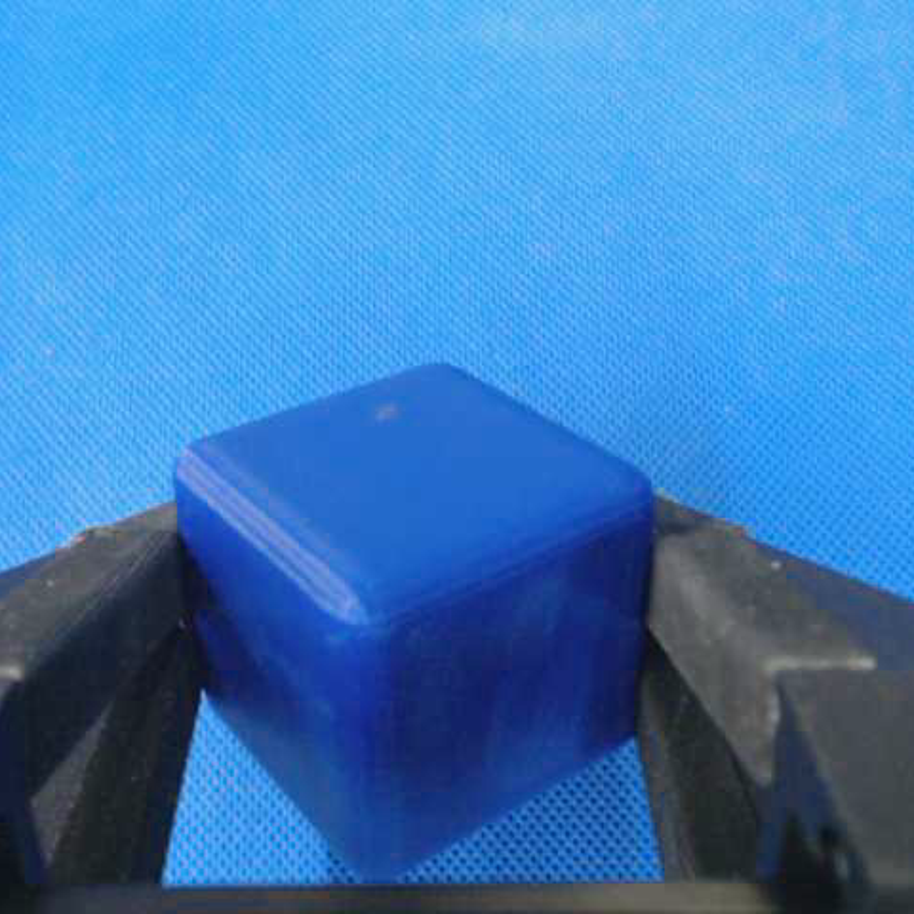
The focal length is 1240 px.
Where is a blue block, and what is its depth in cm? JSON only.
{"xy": [423, 556], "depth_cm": 11.3}
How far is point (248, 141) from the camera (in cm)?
22.2
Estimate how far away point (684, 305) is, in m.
0.210
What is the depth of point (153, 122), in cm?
22.3
